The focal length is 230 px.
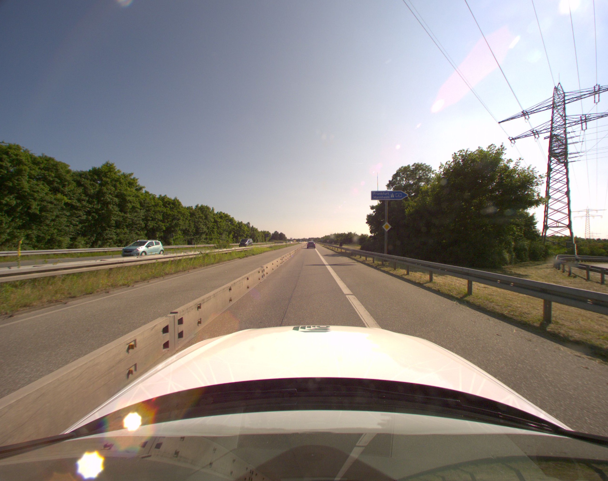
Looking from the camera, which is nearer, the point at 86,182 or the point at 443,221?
the point at 443,221

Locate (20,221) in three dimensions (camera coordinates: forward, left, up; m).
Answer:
(19.11, 24.16, 1.49)

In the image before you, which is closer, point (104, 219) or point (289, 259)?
point (289, 259)

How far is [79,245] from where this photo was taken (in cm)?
2389

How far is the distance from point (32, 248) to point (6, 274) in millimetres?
22686

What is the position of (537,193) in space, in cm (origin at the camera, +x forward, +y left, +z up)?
(1742, -1757, 343)

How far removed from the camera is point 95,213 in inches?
1041

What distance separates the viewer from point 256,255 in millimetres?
25845

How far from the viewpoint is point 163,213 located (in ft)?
124

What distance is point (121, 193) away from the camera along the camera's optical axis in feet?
92.6

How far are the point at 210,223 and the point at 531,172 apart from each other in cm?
5337

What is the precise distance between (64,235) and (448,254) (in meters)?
37.0

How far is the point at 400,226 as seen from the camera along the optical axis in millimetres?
28134

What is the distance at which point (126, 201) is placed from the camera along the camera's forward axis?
1122 inches

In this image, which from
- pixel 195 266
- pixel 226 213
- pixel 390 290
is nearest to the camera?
pixel 390 290

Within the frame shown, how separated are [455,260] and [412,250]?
486 cm

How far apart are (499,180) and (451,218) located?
180 inches

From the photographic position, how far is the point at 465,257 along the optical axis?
19071 mm

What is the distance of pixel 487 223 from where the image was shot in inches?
811

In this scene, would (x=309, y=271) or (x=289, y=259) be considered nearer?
(x=309, y=271)

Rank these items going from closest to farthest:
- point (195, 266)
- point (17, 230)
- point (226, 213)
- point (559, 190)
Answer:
point (195, 266) < point (17, 230) < point (559, 190) < point (226, 213)

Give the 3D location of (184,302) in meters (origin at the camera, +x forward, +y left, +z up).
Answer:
(6.02, 3.28, -1.66)

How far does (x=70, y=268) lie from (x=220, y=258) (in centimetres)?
966
